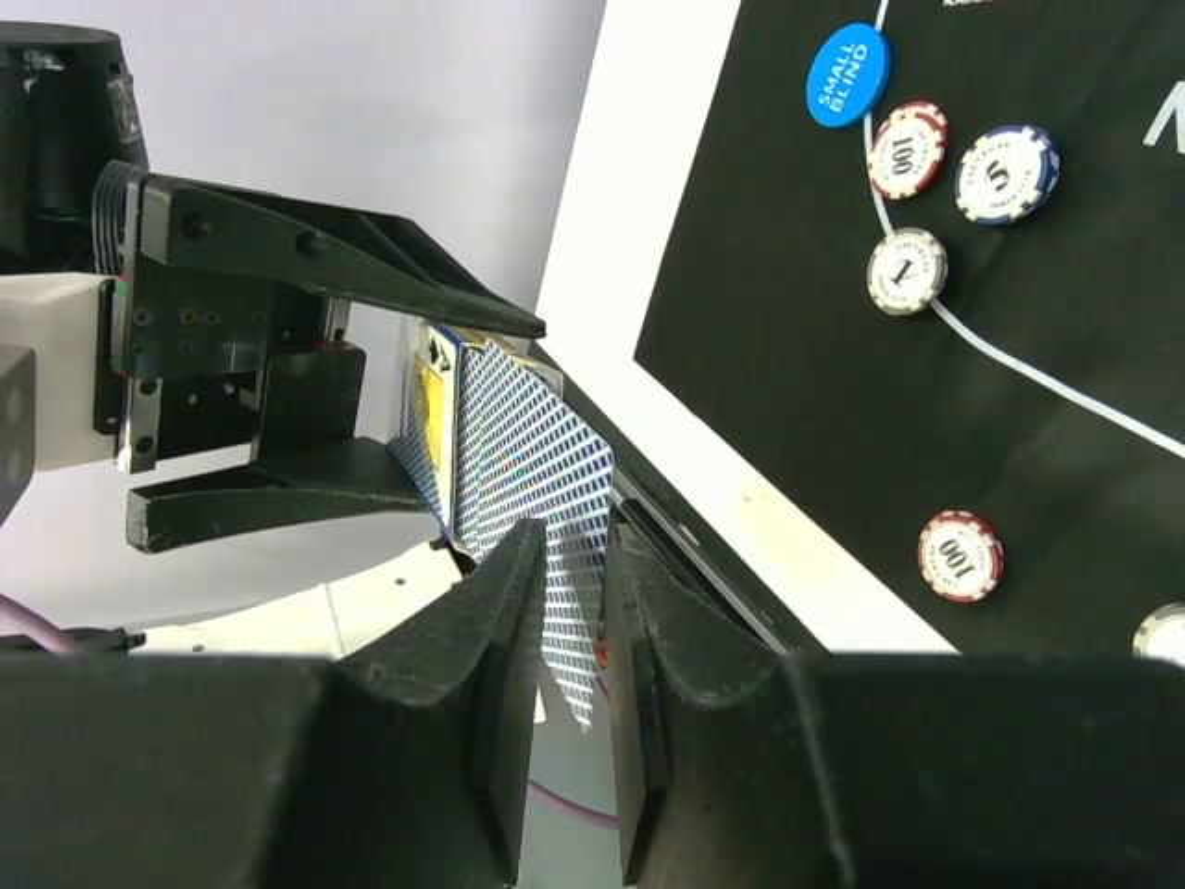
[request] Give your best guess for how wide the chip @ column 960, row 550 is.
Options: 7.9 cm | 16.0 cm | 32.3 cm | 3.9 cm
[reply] 3.9 cm
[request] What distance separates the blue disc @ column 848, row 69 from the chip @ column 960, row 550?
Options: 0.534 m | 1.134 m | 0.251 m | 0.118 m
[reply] 0.251 m
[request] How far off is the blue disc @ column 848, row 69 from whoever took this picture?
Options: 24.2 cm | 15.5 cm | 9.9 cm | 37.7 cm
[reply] 37.7 cm
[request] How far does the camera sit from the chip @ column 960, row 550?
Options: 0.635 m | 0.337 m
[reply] 0.337 m
